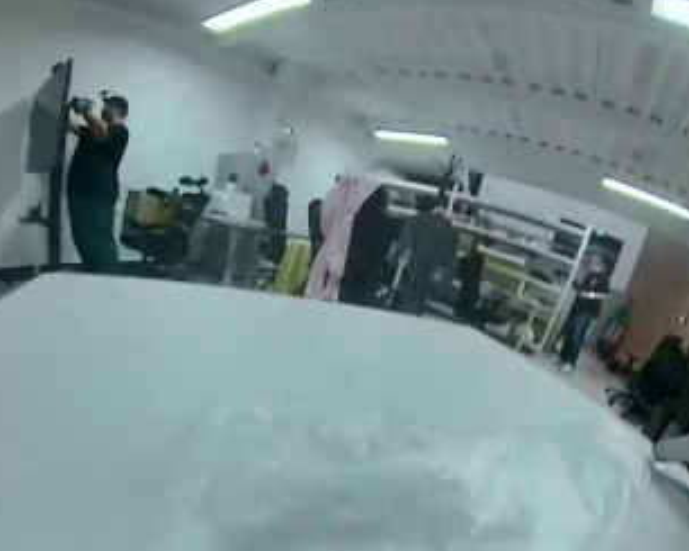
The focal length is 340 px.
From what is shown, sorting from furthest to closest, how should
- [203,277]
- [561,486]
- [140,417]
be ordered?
[203,277] > [561,486] > [140,417]

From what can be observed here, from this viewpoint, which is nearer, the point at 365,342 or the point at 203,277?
the point at 365,342

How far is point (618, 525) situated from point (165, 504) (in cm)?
32.7

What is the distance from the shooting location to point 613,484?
0.786ft

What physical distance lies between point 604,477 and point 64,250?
3.85 m

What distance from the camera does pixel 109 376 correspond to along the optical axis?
0.659ft

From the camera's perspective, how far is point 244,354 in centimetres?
30.0

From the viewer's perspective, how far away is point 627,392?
11.530 feet

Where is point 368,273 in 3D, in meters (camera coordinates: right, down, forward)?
(0.123, -0.014, 1.826)

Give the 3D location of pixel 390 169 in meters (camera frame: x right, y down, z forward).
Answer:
(0.806, -1.874, 6.240)

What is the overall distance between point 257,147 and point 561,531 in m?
4.20

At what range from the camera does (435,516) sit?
0.16 meters

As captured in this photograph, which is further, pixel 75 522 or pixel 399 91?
pixel 399 91

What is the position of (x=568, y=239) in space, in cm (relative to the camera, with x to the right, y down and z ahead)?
(283.7, -60.7, 416.4)

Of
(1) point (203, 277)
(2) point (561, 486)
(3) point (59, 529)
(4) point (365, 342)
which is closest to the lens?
(3) point (59, 529)

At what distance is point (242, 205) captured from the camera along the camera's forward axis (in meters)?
3.32

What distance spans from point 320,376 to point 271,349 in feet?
0.21

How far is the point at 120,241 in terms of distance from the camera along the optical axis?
2.72m

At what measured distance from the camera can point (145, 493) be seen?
115mm

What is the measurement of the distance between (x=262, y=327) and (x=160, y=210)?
2814mm

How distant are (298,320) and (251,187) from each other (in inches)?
142.57

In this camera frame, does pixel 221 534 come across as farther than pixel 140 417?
No

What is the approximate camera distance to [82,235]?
2329 mm
